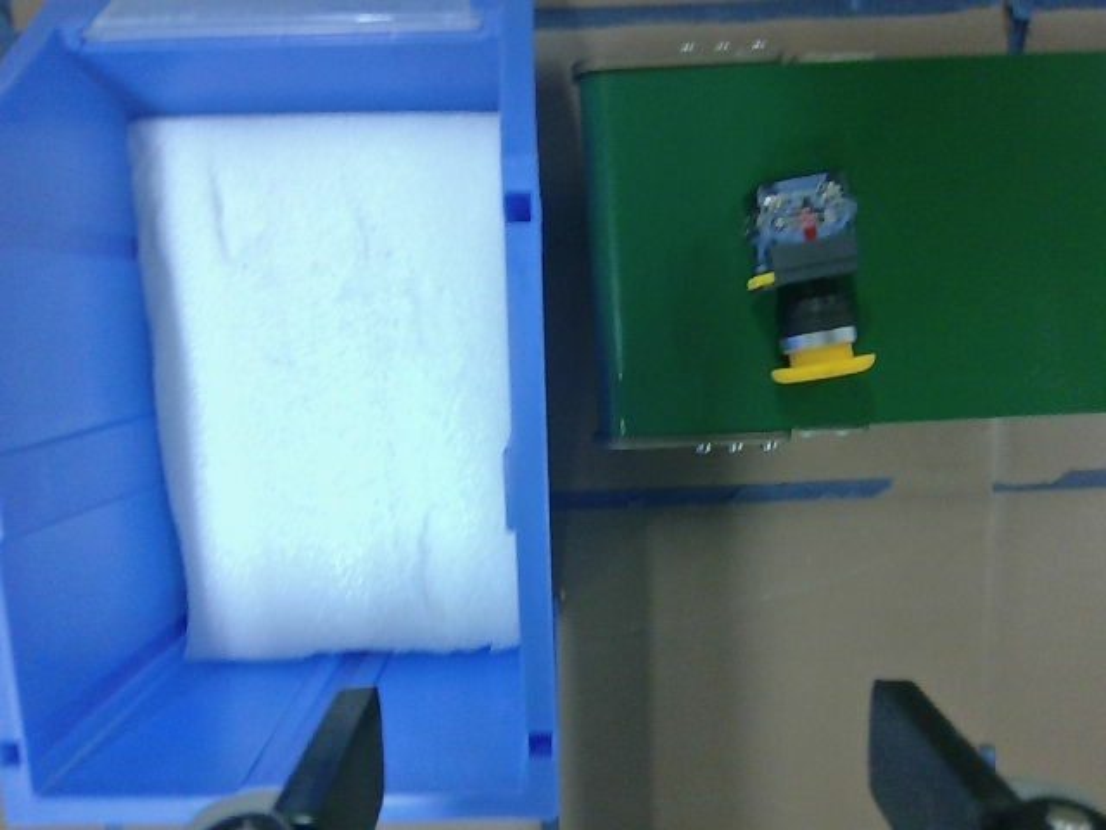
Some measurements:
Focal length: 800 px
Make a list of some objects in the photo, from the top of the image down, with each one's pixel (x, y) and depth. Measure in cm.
- green conveyor belt: [978, 185], 32.3 cm
- white foam sheet: [327, 294], 36.7 cm
- blue plastic bin: [104, 718], 33.2 cm

